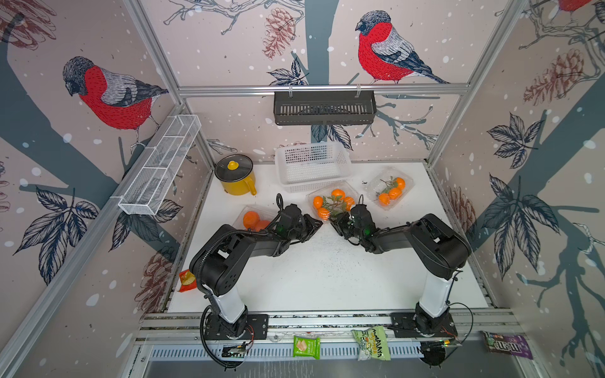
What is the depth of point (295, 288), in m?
0.83
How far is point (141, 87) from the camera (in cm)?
78.2
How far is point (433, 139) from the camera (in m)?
1.17
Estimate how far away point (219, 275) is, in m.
0.47
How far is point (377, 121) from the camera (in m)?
1.09
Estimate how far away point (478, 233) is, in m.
0.92
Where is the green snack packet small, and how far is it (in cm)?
(302, 346), 69.9 cm
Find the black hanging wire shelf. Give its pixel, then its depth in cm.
(290, 109), 95.6 cm
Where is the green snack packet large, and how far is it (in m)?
(373, 343), 0.706 m
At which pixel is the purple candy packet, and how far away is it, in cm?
(517, 345), 69.9 cm
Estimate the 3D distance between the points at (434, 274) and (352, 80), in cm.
77.6
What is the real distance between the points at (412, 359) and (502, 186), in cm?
63.1
